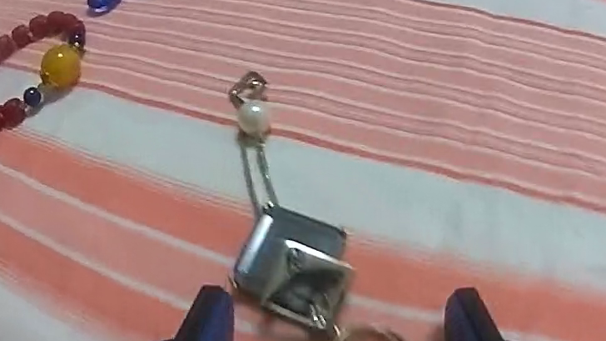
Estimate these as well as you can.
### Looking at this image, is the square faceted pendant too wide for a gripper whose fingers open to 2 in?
no

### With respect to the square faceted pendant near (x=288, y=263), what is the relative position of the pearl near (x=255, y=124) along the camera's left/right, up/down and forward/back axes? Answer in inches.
left 0.6 in, then up 1.5 in, then forward 1.4 in

